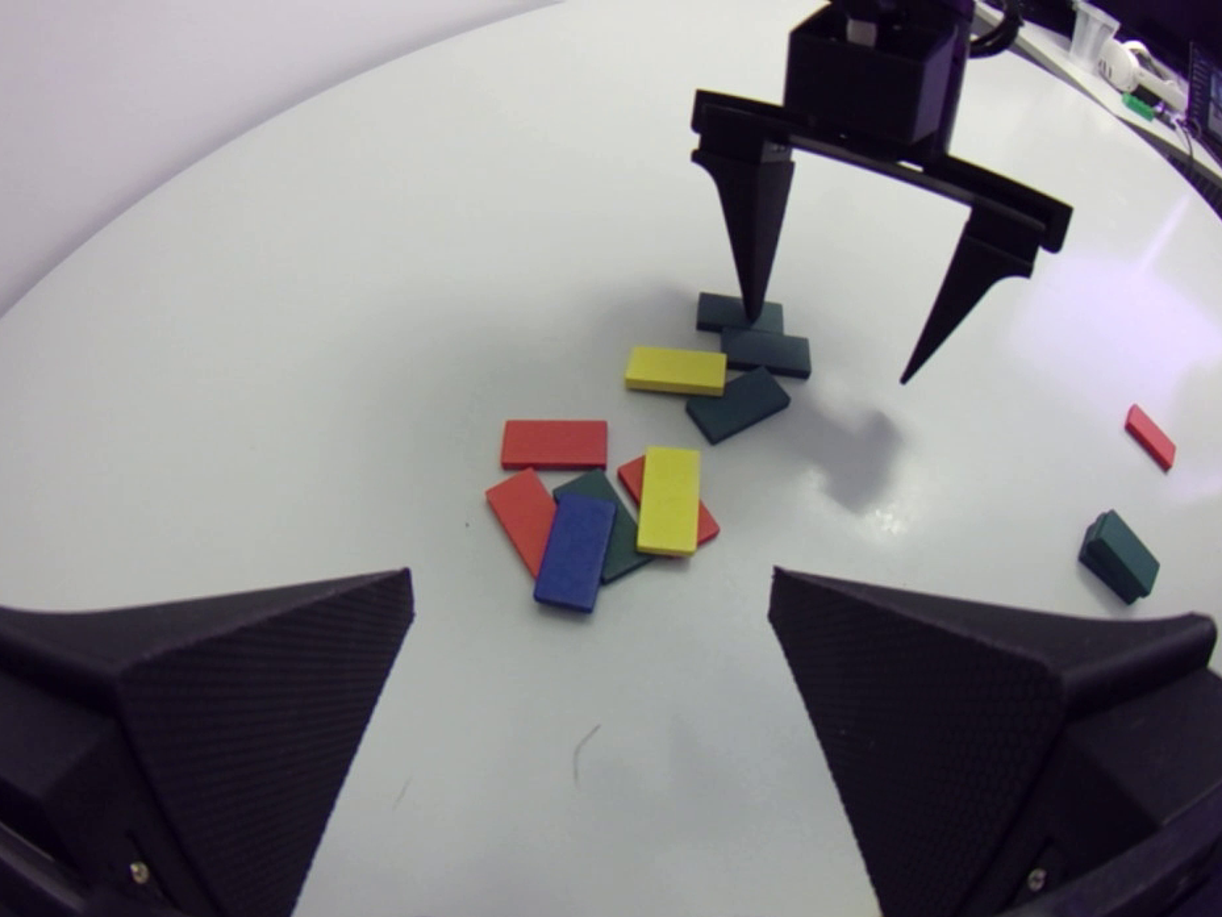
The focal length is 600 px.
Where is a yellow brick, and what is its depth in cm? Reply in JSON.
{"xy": [662, 370], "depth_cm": 25.5}
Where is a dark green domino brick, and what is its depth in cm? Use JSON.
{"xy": [755, 396], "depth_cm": 24.9}
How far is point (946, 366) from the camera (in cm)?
26.3
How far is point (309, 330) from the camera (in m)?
0.286
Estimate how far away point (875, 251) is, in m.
0.313
